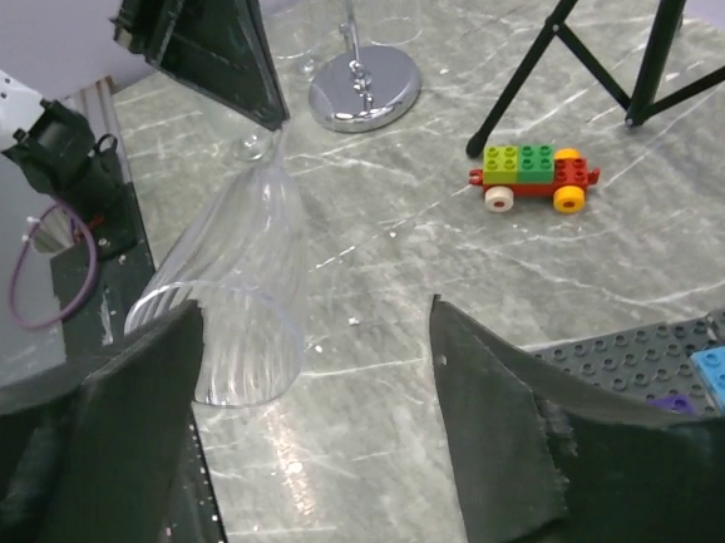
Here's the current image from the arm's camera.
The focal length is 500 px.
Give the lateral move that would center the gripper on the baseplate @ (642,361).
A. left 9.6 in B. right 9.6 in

B

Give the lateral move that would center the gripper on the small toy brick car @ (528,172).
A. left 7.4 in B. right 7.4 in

B

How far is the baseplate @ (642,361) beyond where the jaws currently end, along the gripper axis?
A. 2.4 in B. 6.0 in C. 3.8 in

C

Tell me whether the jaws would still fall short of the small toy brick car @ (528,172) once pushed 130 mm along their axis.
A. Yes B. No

A

